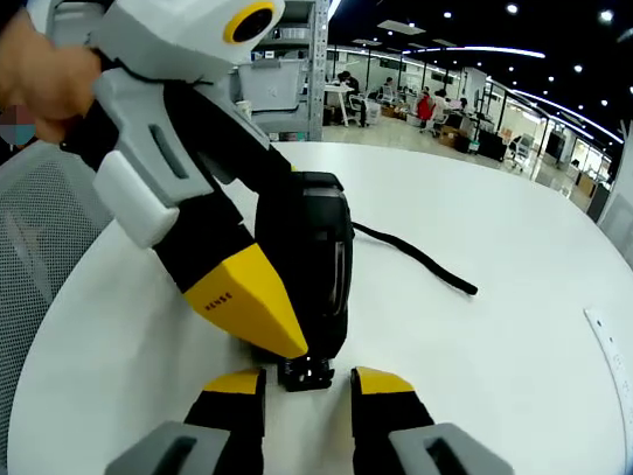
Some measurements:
- What depth does the camera see the case at <315, 251> at?
- ~104 millimetres
- Is the small dark end hook at <307, 374> less than 60 millimetres away from where the picture was taken?
- no
- what is distance of the point at <188, 396> to the camera
- ~103 millimetres
- In three-dimensional space, how far apart are the small dark end hook at <307, 374> and the case at <315, 251>?
- ~64 millimetres
- Which object, the point at <480, 417> or the point at <137, 251>, has more distance to the camera?
- the point at <137, 251>
- Camera-wise, the point at <502, 355> or the point at <279, 439>, which is closer?
- the point at <279, 439>
- What's the range from the camera to the point at <437, 273>?
- ~191 millimetres
- Give me the range from the camera to the point at <410, 336>.
- ~146 millimetres
